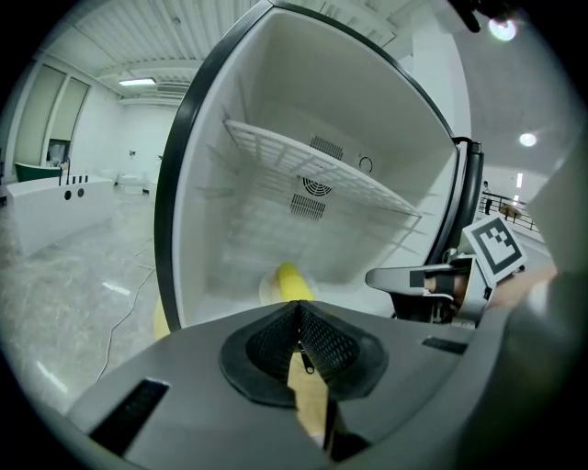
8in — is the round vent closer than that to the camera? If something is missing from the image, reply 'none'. No
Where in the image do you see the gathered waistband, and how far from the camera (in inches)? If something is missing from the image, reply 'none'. none
